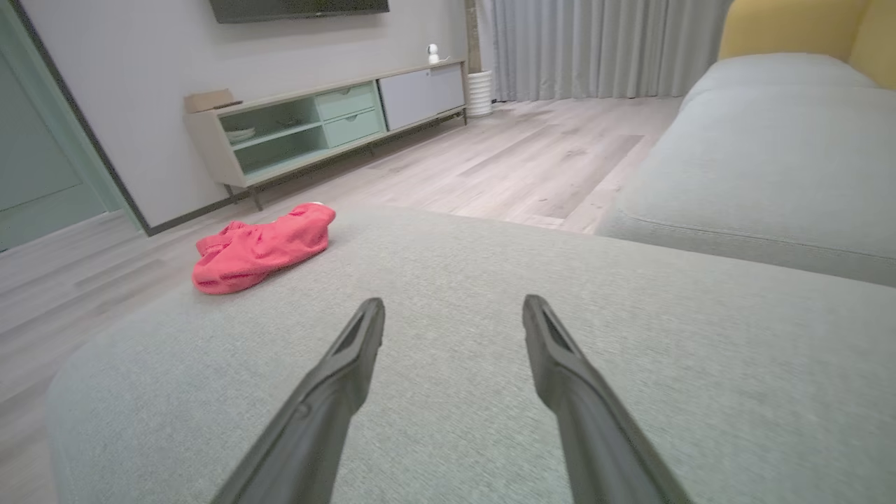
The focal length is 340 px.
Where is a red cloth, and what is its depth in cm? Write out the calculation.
Position in the image: (247, 250)
Endpoints: (193, 278), (332, 209)
Apparent size = √((332 − 193)² + (278 − 209)²) = 155 px
Physical size ≈ 18.1 cm
Distance from the camera = focal length × physical size ÷ apparent size = 340 × 18.1 ÷ 155 = 39.7 cm
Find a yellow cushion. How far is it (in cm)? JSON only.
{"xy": [770, 25], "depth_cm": 177.7}
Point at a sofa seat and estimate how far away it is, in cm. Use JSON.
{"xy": [738, 347], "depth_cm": 21.5}
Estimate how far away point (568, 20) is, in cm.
309.1
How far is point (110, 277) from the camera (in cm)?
143.0
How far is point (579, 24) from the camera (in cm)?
305.6
